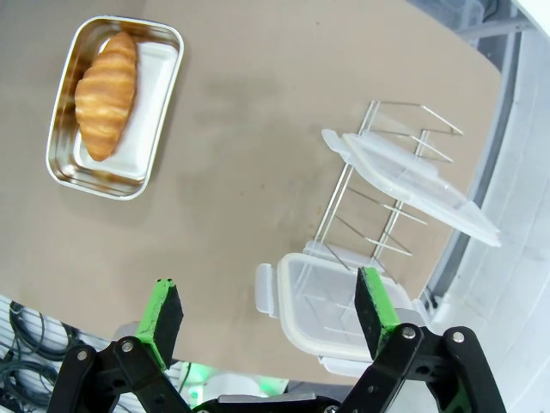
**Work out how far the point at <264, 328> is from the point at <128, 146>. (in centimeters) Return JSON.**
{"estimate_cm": 29.4}

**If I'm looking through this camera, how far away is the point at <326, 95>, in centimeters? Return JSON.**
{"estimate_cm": 35.5}

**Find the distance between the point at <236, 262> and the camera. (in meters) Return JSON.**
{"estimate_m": 0.384}

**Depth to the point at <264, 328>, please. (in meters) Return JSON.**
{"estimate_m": 0.412}

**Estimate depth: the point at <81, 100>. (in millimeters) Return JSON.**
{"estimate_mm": 260}

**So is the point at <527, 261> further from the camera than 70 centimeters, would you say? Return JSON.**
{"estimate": true}

